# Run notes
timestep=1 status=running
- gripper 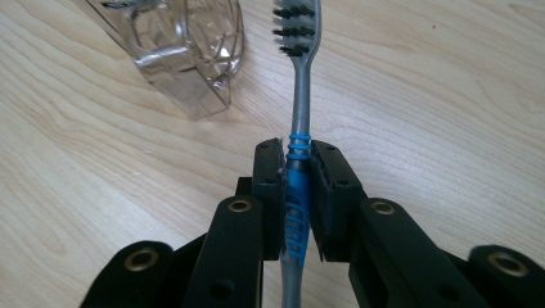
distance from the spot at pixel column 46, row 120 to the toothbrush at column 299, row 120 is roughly 19 centimeters
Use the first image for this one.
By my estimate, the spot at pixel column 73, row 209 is 18 centimeters from the camera.
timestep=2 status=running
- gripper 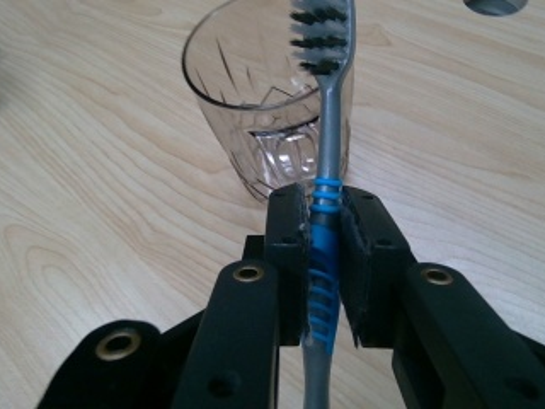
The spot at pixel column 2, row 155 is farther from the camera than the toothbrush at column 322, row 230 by 21 centimeters.
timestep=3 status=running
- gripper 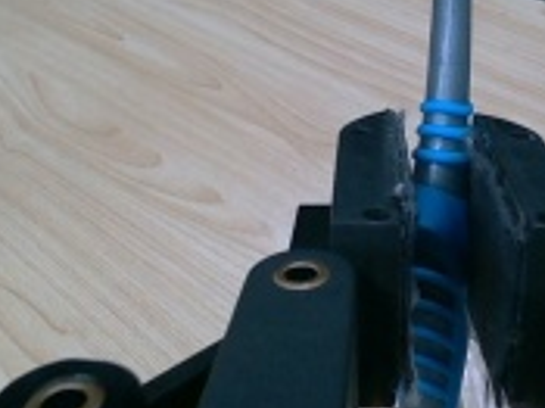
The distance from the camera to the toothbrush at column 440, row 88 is 10 centimeters.
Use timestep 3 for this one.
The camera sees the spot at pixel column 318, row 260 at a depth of 8 centimeters.
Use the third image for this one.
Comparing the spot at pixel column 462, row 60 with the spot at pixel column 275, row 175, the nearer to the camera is the spot at pixel column 462, row 60.
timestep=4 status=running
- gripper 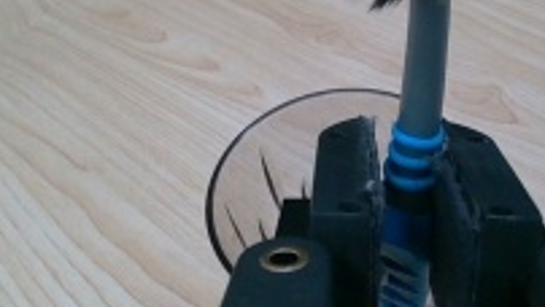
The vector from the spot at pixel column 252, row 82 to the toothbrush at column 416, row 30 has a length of 27 centimeters.
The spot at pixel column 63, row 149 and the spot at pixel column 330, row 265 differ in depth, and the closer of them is the spot at pixel column 330, row 265.
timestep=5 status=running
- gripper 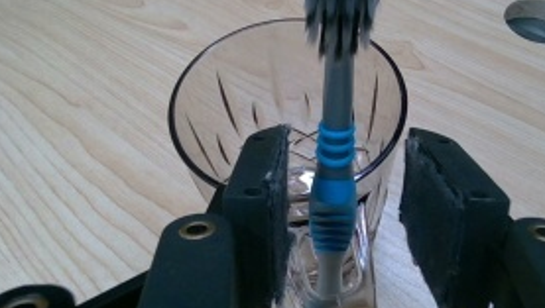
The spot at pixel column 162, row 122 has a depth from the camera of 27 centimeters.
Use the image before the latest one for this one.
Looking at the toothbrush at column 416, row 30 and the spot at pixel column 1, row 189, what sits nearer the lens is the toothbrush at column 416, row 30.
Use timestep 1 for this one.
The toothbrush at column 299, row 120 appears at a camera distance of 10 centimeters.
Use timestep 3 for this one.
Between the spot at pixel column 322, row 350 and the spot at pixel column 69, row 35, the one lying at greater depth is the spot at pixel column 69, row 35.
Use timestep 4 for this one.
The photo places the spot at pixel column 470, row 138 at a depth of 10 centimeters.
